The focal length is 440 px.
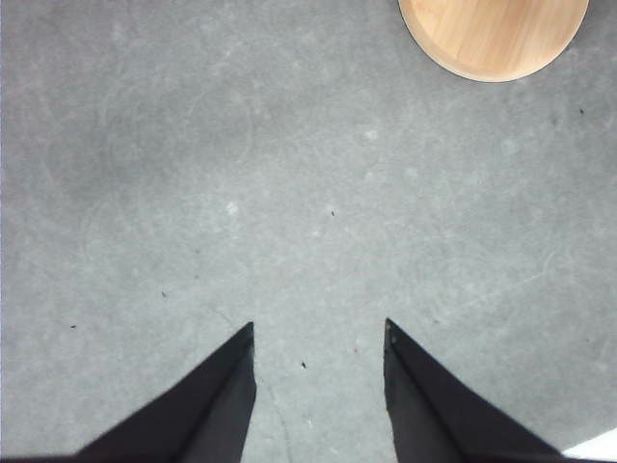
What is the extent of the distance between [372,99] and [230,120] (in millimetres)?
114

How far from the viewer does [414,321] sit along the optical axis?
361 millimetres

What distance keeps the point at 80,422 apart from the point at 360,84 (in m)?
0.348

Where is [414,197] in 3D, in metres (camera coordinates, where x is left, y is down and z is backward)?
(-0.076, -0.027, -0.357)

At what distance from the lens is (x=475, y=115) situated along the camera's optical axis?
1.172 feet

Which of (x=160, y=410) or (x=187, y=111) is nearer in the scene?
(x=160, y=410)

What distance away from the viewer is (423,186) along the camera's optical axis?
0.357m

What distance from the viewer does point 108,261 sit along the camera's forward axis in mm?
344

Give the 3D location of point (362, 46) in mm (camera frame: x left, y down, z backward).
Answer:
(-33, -146, -349)

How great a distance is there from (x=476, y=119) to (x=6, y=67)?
36.9 centimetres

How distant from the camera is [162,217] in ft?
1.133

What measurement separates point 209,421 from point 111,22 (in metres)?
0.350

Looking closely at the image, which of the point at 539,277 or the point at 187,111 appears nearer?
the point at 187,111

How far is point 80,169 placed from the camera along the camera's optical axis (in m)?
0.340

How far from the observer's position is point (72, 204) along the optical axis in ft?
1.118

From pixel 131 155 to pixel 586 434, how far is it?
0.441 m

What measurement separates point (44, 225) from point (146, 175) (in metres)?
0.086

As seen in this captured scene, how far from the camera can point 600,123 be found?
36.4cm

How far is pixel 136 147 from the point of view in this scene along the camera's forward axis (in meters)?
0.342

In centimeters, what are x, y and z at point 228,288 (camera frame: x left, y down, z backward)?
(7.4, 4.7, -35.1)
